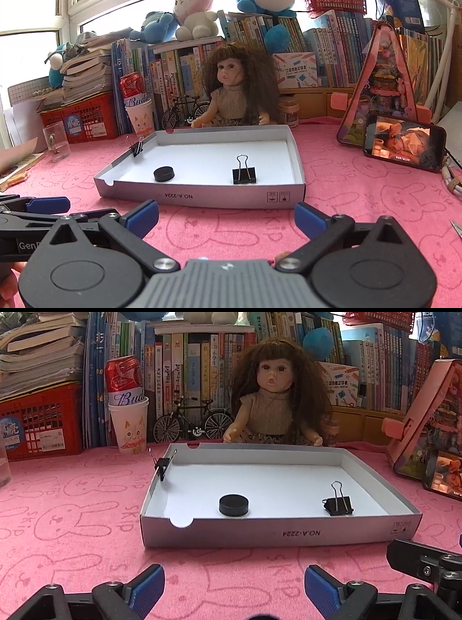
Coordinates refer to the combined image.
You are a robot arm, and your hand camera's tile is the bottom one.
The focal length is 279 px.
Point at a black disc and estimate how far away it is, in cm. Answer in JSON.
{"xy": [234, 505], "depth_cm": 31.5}
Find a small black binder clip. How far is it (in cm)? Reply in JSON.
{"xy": [163, 464], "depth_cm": 35.2}
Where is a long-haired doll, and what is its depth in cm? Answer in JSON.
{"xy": [271, 393], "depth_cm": 48.1}
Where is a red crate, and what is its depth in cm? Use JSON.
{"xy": [23, 422], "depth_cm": 45.2}
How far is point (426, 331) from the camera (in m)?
0.565
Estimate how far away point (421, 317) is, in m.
0.559
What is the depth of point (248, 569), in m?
0.241
